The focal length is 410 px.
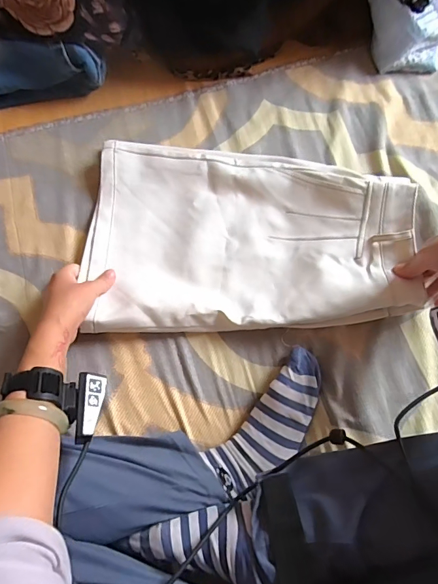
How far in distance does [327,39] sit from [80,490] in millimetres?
778

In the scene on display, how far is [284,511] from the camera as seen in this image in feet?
1.33

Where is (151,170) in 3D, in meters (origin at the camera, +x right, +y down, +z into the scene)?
(-0.100, -0.182, 0.616)

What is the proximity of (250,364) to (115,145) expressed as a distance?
0.38 m

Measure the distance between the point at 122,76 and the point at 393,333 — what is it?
0.61 meters

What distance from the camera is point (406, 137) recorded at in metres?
0.66

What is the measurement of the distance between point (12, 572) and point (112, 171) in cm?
50.3

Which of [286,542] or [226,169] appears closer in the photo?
[286,542]

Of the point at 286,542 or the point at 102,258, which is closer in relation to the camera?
the point at 286,542

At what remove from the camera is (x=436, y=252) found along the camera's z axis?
0.46 metres

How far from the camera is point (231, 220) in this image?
596 mm

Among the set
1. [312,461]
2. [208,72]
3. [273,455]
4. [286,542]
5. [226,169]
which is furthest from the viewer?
[208,72]

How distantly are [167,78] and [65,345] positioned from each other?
0.52 m

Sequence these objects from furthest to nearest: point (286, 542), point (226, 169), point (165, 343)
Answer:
1. point (226, 169)
2. point (165, 343)
3. point (286, 542)

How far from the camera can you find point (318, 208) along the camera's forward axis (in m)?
0.59

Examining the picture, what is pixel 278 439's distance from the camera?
19.72 inches

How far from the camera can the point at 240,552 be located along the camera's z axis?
0.41 metres

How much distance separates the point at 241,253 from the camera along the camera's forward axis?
1.894 feet

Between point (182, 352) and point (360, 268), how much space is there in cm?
26.1

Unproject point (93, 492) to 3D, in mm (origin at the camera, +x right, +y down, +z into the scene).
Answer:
(-131, 211, 424)

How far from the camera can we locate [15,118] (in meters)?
0.68

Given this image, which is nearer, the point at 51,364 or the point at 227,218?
the point at 51,364

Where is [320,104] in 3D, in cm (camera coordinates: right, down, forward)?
(17.1, -31.4, 68.8)
